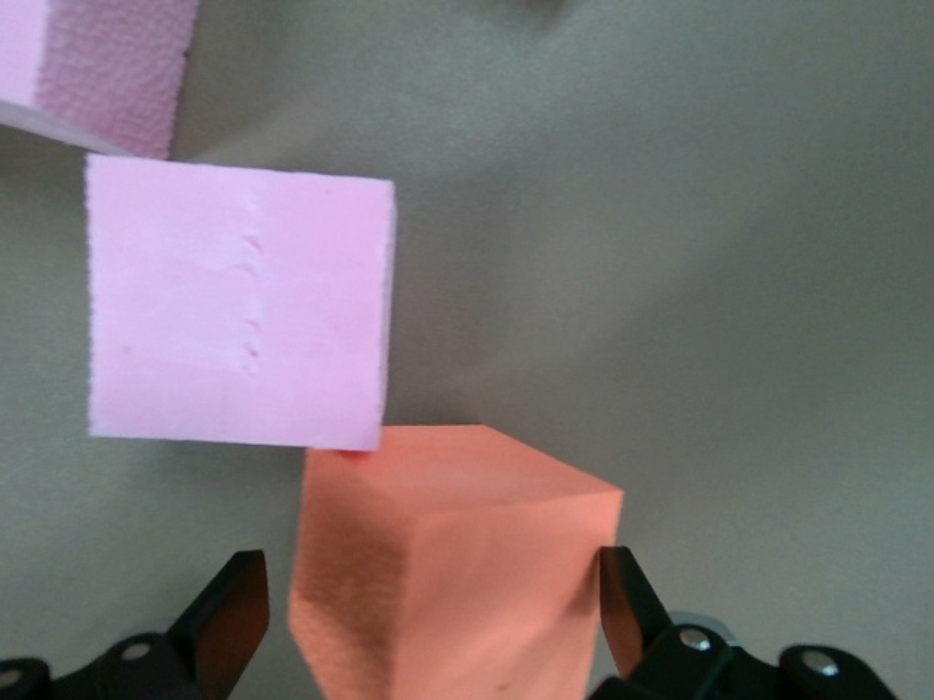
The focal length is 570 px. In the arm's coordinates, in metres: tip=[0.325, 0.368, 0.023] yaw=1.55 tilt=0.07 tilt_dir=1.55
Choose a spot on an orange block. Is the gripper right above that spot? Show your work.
Orange block: pixel (445, 579)
Spot straight below the gripper: (433, 557)
Offset right in the picture ≈ 0.003 m
Offset up in the picture ≈ 0.016 m, after correcting for the viewing angle (in raw pixels, the point is below the landing spot)
Picture right, in the arm's axes = (cos(yaw), sin(yaw)) = (cos(1.55), sin(1.55)) = (0.021, 1.000)
Picture up, in the arm's axes = (-sin(yaw), cos(yaw)) = (-1.000, 0.021)
Move = offset right * picture right + offset up * picture up = 0.003 * (0.021, 1.000) + 0.016 * (-1.000, 0.021) = (-0.016, 0.003) m
New position = tip + move = (0.325, 0.368) + (-0.016, 0.003) = (0.309, 0.371) m
Length of the move = sqrt((-0.016)^2 + 0.003^2) = 0.016 m
Lined up (within 0.02 m)? 0.016 < 0.02, so yes
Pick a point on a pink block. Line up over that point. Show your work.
Pink block: pixel (241, 280)
Spot straight below the gripper: (433, 557)
Offset right in the picture ≈ -0.040 m
Offset up in the picture ≈ 0.080 m
Picture right, in the arm's axes = (cos(yaw), sin(yaw)) = (cos(1.55), sin(1.55)) = (0.021, 1.000)
Picture up, in the arm's axes = (-sin(yaw), cos(yaw)) = (-1.000, 0.021)
Move = offset right * picture right + offset up * picture up = -0.040 * (0.021, 1.000) + 0.080 * (-1.000, 0.021) = (-0.081, -0.038) m
New position = tip + move = (0.325, 0.368) + (-0.081, -0.038) = (0.244, 0.330) m
Length of the move = sqrt((-0.081)^2 + (-0.038)^2) = 0.089 m
Lined up before moving (within 0.02 m)? 0.089 >= 0.02, so no
